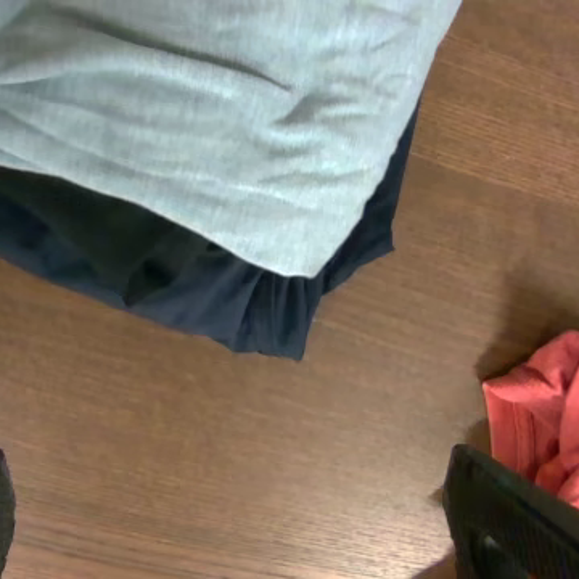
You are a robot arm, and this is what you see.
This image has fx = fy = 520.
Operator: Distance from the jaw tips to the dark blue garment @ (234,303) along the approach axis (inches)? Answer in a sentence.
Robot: The forward distance from the fingertips along the approach axis to the dark blue garment @ (234,303) is 6.0 in.
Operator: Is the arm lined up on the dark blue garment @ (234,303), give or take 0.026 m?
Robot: No
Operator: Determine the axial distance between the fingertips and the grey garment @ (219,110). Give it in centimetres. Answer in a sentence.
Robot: Measured along the approach axis, the fingertips are short of the grey garment @ (219,110) by 12.2 cm.
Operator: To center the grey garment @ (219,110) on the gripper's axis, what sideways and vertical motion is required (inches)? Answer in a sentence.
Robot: The in-plane displacement from the gripper axis to the grey garment @ (219,110) amounts to 0.2 in left and 1.9 in up.
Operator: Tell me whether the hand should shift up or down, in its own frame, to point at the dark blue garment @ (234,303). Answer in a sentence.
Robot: For pointing at the dark blue garment @ (234,303), the required vertical shift in the gripper's frame is down.
